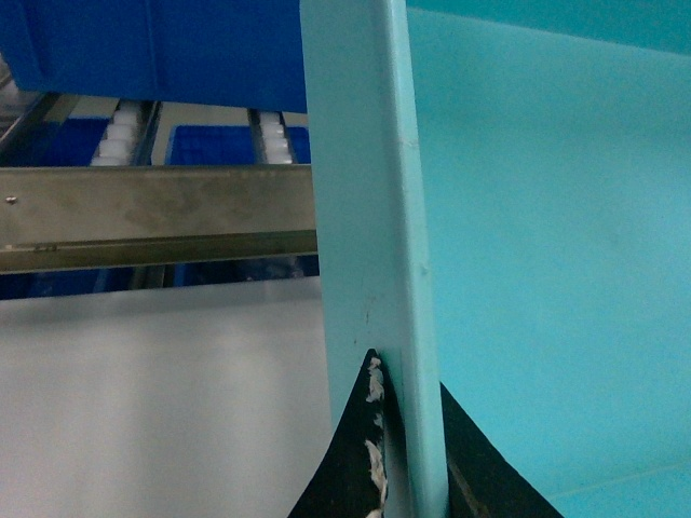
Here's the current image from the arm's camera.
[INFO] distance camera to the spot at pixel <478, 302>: 18.0 centimeters.
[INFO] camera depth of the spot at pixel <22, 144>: 39.3 centimeters.
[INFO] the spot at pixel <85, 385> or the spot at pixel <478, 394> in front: The spot at pixel <478, 394>.
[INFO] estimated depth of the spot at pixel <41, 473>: 34.0 centimeters.
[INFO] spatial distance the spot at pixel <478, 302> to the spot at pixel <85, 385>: 37.4 centimeters.
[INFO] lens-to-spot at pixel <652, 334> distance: 20.6 centimeters.
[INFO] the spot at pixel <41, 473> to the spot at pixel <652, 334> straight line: 43.1 centimeters.
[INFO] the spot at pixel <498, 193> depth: 19.3 centimeters.
